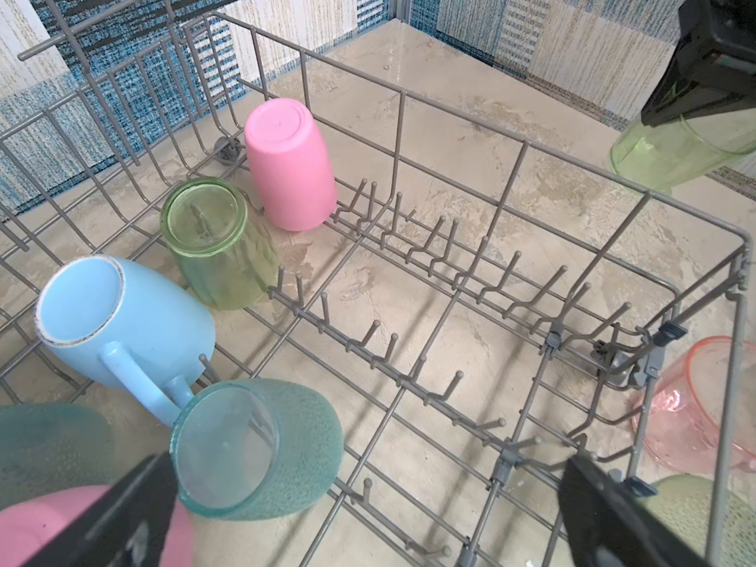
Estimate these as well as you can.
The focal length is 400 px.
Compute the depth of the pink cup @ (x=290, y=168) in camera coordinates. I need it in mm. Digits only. 338
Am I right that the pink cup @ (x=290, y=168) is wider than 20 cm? no
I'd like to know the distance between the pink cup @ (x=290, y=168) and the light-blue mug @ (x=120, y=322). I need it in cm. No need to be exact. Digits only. 17
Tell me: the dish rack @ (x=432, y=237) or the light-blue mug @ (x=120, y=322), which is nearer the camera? light-blue mug
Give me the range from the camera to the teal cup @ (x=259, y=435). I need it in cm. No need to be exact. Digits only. 19
